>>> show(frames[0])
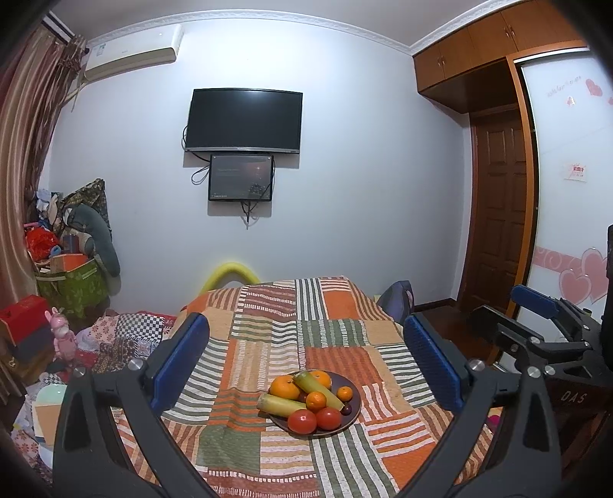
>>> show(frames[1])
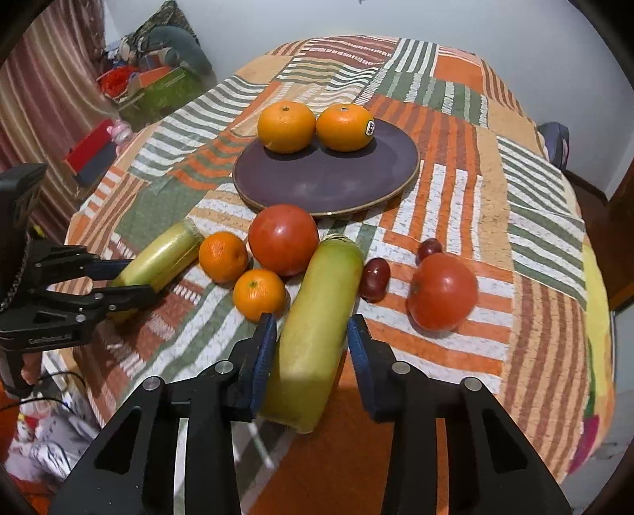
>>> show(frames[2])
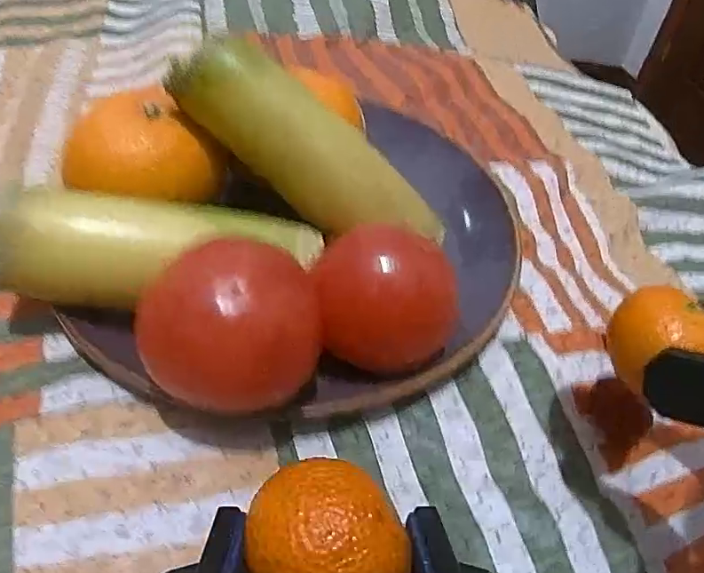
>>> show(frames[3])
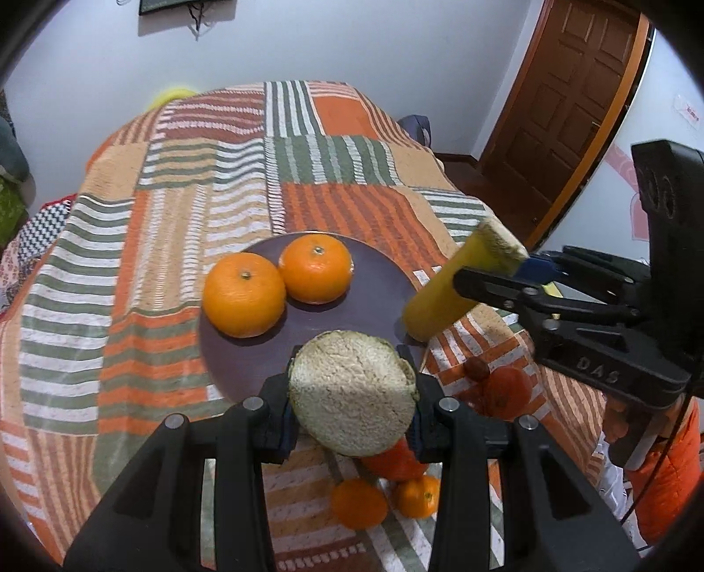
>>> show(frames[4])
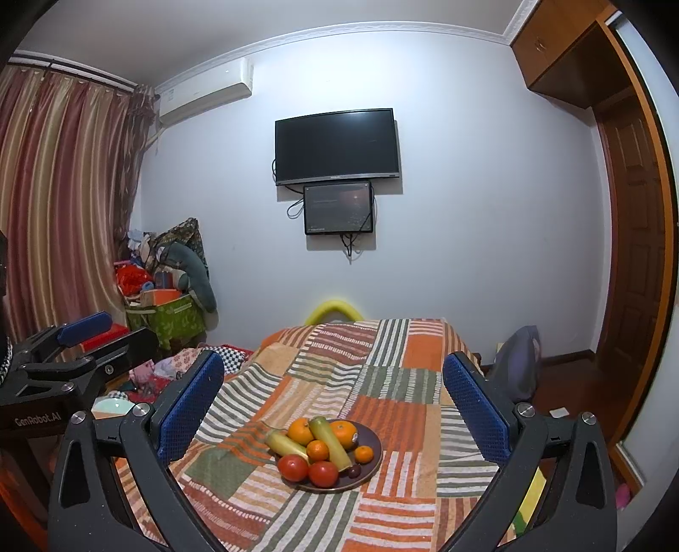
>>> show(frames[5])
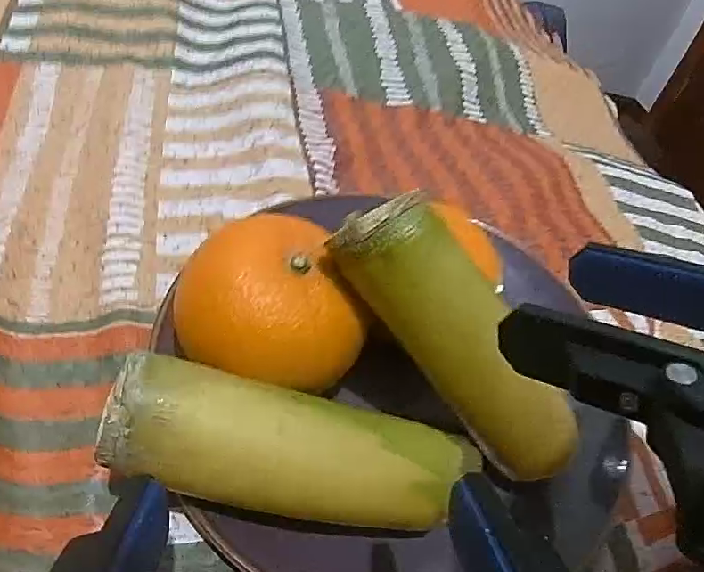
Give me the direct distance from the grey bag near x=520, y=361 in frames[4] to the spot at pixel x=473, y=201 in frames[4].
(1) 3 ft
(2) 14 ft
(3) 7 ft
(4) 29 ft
(1)
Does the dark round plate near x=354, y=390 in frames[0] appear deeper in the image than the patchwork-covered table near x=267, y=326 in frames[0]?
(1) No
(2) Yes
(1)
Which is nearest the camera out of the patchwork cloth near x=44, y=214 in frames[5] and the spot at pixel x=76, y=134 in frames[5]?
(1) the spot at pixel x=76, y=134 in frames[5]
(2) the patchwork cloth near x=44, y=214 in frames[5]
(2)
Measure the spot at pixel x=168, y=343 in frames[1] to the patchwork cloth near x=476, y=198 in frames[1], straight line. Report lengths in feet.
1 ft
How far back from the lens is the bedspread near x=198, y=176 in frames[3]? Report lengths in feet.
1 ft
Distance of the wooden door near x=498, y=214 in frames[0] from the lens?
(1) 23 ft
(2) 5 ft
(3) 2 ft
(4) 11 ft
(2)
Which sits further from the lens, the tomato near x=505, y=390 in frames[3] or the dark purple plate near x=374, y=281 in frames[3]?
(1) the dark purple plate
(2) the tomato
(1)
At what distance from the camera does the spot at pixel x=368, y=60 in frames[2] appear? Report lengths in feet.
1 ft
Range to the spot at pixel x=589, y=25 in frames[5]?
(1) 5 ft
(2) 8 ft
(1)
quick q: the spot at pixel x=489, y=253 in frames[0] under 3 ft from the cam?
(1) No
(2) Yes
(1)
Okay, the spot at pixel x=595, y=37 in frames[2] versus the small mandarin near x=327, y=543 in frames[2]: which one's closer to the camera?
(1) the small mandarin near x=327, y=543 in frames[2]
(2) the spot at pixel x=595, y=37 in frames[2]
(1)
